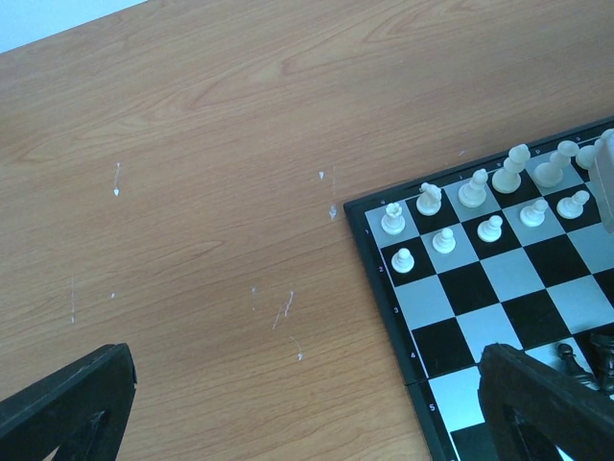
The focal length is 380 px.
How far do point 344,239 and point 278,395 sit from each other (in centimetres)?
12.9

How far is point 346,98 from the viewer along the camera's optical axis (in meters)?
0.36

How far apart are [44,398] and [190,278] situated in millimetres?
259

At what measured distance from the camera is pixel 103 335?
313 millimetres

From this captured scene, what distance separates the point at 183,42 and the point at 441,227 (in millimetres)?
369

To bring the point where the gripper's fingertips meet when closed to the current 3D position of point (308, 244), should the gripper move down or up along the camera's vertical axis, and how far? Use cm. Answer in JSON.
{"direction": "up", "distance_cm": 2.4}

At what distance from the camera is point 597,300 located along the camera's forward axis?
241 mm

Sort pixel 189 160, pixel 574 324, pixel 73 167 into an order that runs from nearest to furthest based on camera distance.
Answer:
pixel 574 324, pixel 189 160, pixel 73 167

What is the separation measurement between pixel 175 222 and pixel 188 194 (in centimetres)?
3.0

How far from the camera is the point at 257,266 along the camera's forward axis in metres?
0.31

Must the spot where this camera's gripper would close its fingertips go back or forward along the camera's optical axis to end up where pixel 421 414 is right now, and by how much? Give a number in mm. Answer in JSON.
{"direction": "forward", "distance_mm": 141}

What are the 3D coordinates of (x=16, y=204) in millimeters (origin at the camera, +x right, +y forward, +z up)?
(-301, 390, 30)

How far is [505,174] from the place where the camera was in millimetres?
272

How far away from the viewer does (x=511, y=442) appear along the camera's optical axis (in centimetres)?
8.0

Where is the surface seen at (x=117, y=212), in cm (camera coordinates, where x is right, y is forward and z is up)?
(-18.0, 36.1, 1.9)

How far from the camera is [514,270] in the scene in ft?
0.85

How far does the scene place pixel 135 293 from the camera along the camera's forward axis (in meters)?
0.32

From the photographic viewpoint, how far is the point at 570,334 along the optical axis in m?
0.24

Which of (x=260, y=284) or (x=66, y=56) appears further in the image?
(x=66, y=56)

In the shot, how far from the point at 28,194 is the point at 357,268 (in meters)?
0.35

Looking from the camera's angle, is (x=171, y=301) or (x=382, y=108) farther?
(x=382, y=108)

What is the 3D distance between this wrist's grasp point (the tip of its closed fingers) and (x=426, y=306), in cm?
18.6

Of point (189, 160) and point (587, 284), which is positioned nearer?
point (587, 284)

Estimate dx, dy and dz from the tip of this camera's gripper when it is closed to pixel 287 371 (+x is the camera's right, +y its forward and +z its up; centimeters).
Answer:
(-1.3, 18.0, -6.8)

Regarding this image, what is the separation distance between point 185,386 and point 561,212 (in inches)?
11.97

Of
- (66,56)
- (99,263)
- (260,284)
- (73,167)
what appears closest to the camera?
(260,284)

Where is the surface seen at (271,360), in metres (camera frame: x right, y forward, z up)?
(-0.024, 0.280, -0.096)
